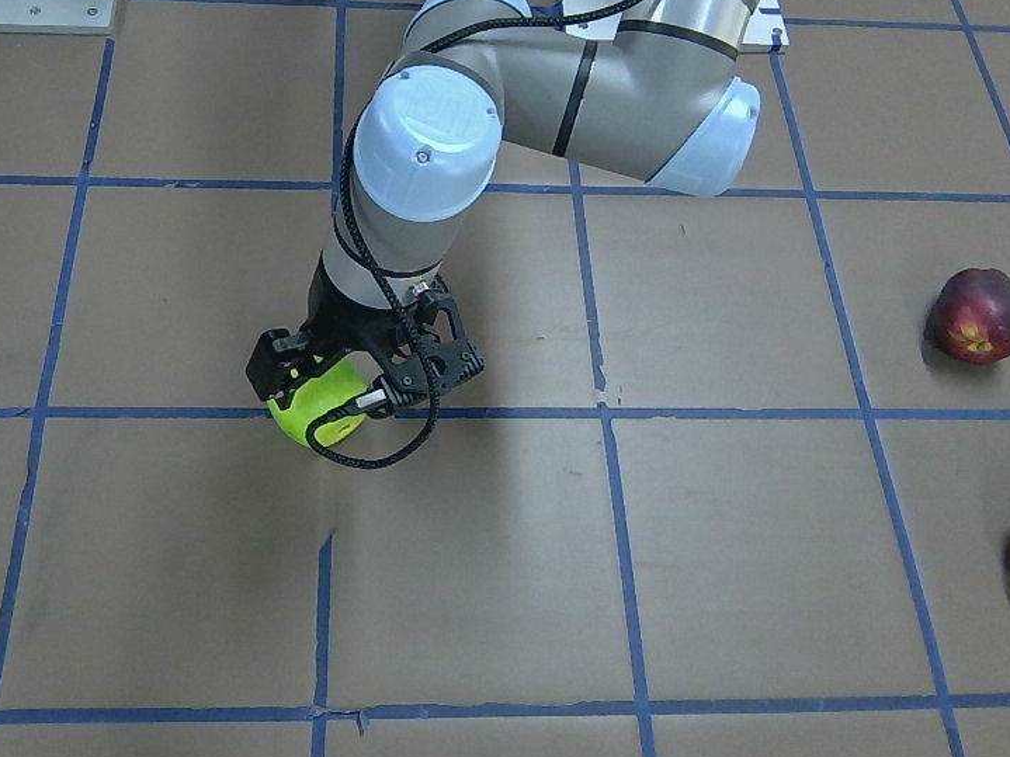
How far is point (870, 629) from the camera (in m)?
0.783
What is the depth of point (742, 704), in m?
0.748
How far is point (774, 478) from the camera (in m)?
0.844
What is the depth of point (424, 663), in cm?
75.7
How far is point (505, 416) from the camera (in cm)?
86.0
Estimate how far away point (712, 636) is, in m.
0.776
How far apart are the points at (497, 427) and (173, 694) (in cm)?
33.5
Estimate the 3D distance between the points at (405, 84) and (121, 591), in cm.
48.4
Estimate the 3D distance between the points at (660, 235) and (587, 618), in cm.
37.4
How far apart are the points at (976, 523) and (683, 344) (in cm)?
28.1
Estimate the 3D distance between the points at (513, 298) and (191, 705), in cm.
43.8
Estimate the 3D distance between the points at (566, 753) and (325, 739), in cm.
18.0
